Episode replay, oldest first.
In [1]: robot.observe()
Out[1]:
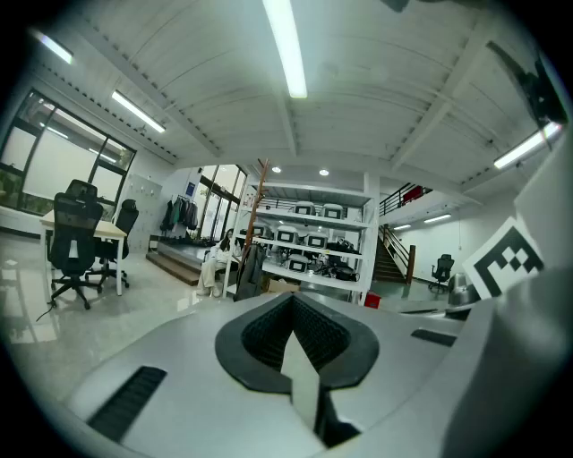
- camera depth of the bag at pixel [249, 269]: 3 feet.
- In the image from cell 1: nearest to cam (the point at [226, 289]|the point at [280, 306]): The point at [280, 306].
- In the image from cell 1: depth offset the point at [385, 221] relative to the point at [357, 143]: 11 feet.
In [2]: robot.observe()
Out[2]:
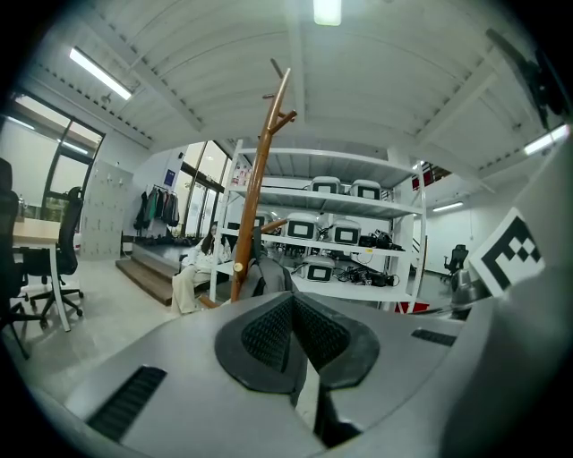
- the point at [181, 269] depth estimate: 4 feet.
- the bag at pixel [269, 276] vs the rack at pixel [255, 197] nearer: The bag.
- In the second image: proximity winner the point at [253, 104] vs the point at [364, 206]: The point at [364, 206].
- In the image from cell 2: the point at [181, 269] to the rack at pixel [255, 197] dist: 5 feet.
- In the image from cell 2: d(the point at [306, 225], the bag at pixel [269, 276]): 3 feet.
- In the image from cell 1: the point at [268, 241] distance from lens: 6 feet.
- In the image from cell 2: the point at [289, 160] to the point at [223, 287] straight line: 6 feet.
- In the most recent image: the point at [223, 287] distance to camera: 5 feet.
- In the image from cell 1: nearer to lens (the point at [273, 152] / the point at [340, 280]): The point at [340, 280].
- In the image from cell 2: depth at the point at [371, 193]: 4 feet.
